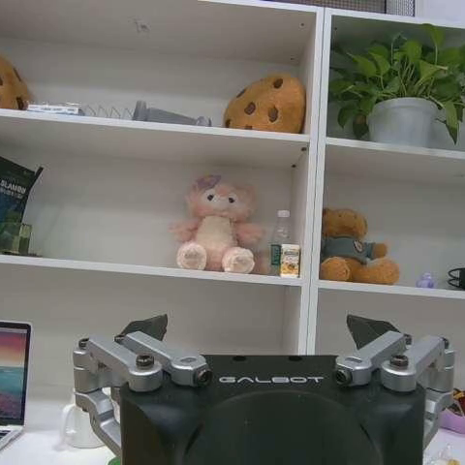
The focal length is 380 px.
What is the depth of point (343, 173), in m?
1.13
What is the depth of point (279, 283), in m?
0.87
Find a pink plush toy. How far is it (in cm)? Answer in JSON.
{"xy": [215, 237], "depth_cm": 96.7}
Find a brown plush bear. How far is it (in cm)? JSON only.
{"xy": [346, 256], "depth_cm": 99.5}
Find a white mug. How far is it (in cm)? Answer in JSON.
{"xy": [77, 433], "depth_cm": 68.7}
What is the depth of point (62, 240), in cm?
109.1
